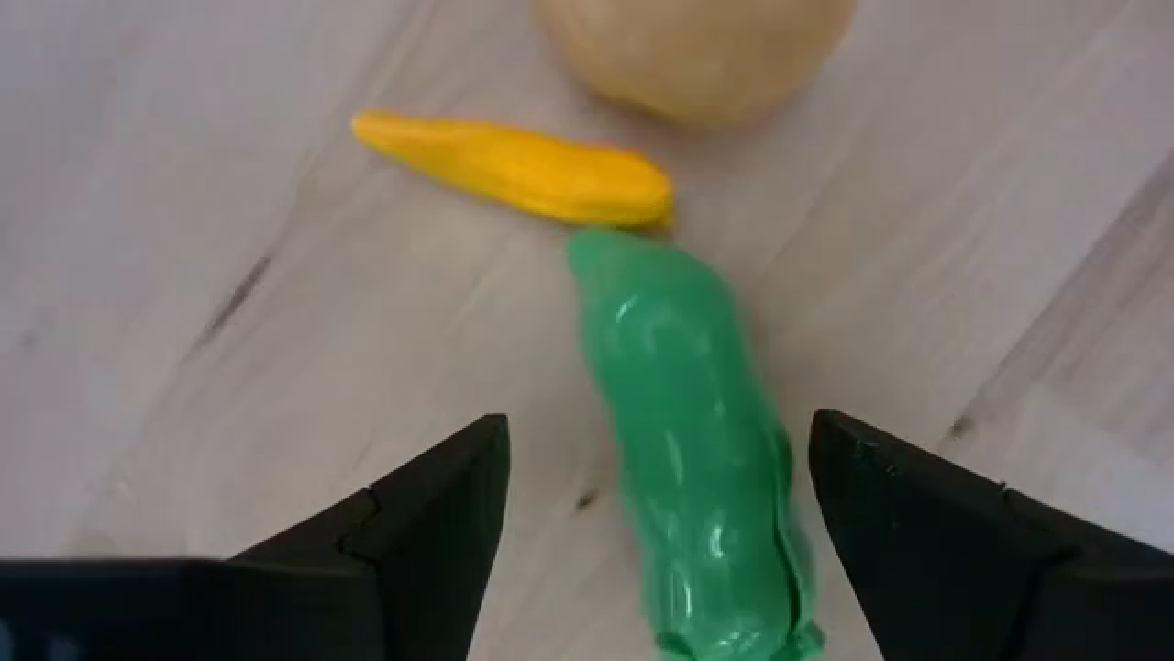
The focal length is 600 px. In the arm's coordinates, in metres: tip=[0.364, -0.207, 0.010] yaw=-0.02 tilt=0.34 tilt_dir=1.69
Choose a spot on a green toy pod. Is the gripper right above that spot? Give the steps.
Green toy pod: at (707, 450)
Where the gripper would land: (647, 440)
Error right in the picture ≈ 0.009 m
Error up in the picture ≈ 0.000 m
Picture right, in the arm's axes = (cos(yaw), sin(yaw)) = (cos(-0.02), sin(-0.02)) = (1.000, -0.020)
Picture up, in the arm's axes = (-sin(yaw), cos(yaw)) = (0.020, 1.000)
Move = error right · picture right + error up · picture up = 0.009 · (1.000, -0.020) + 0.000 · (0.020, 1.000) = (0.009, 0.000) m
New position = tip + move = (0.364, -0.207) + (0.009, 0.000) = (0.373, -0.207) m
Distance to move = √(0.009² + 0.000²) = 0.009 m
Lined up (within 0.02 m)? 0.009 < 0.02, so yes
